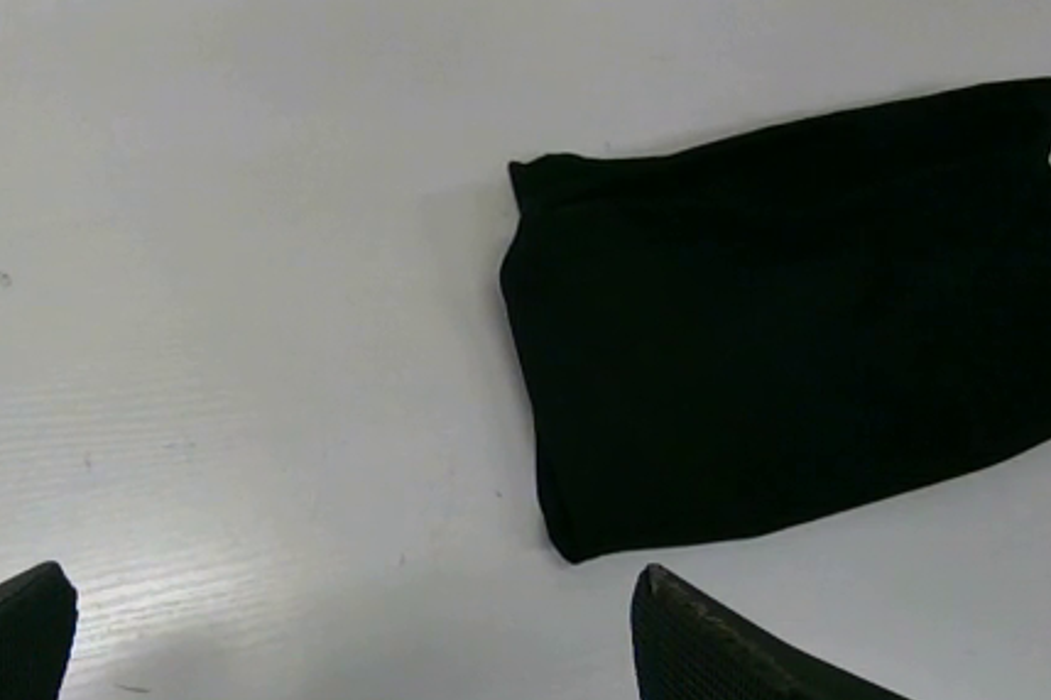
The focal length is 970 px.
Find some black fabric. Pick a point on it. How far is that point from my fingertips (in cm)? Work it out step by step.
Where the fingertips would meet: at (345, 579), depth ≈ 14.9 cm
Black fabric: at (785, 326), depth ≈ 43.3 cm
Forward = object depth - fingertip depth = 43.3 - 14.9 = 28.4 cm
Right of the fingertips ≈ 18.7 cm
Down from the fingertips ≈ -8.2 cm
Straight-line distance = √(forward² + right² + down²) = √(28.4² + 18.7² + (-8.2)²) = 35.0 cm
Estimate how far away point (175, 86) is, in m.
0.41
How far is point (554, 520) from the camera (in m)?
0.40
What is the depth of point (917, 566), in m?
0.44
